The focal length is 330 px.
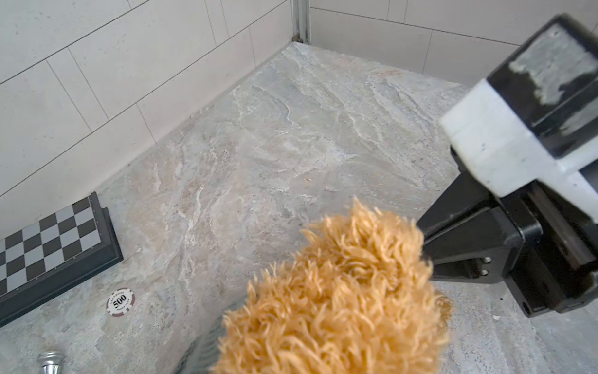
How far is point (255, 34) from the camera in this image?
0.798 m

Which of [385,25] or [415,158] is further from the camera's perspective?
[385,25]

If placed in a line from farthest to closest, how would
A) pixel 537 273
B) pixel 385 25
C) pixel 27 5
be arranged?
pixel 385 25, pixel 27 5, pixel 537 273

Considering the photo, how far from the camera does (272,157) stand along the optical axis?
0.591 m

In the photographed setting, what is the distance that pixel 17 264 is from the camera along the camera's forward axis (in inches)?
16.53

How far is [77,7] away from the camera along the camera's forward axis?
500 millimetres

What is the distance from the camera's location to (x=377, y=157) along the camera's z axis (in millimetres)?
570

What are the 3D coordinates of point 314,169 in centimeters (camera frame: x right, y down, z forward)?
(2.2, -2.3, 56.3)

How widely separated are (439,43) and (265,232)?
52.5cm

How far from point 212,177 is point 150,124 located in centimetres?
19.7

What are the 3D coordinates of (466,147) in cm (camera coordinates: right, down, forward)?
(6.2, -1.2, 13.6)

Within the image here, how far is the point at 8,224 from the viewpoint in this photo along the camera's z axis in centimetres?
49.0

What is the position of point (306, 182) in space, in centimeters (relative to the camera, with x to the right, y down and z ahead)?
(0.9, -0.2, 54.1)

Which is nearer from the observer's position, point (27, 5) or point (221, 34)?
point (27, 5)

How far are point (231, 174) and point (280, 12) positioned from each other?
17.79 inches

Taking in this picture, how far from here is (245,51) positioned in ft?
2.597

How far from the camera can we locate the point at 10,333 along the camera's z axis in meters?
0.386

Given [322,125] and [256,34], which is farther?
[256,34]

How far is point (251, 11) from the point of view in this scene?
30.30 inches

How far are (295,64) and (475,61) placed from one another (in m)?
0.357

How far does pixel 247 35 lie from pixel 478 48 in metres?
0.463

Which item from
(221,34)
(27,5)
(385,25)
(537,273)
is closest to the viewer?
(537,273)

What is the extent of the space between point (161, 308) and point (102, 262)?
0.125m
